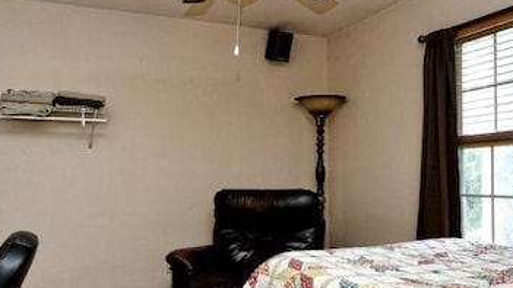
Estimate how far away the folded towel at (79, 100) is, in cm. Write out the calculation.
Edge pixels: (53, 98), (105, 102)
Actual size ≈ 39.0 cm
Size in the image = √((105 - 53)² + (102 - 98)²) = 52 px
Focal length ≈ 460 px
Depth = focal length · actual size / size in the image = 460 · 39.0 / 52 = 345.0 cm
